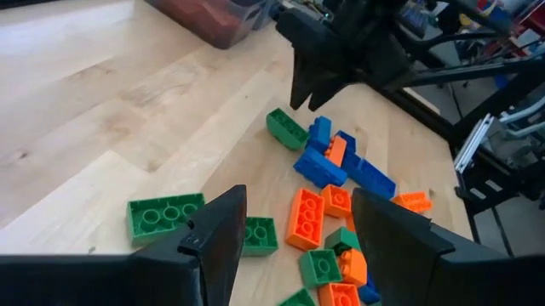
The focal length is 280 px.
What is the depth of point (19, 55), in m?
0.287
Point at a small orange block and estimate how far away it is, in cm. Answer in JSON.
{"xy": [335, 150], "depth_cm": 39.2}
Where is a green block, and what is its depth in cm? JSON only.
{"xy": [290, 134], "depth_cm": 38.1}
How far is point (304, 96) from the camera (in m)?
0.342
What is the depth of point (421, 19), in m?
1.183
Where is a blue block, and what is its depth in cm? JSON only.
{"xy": [317, 168], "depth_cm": 35.7}
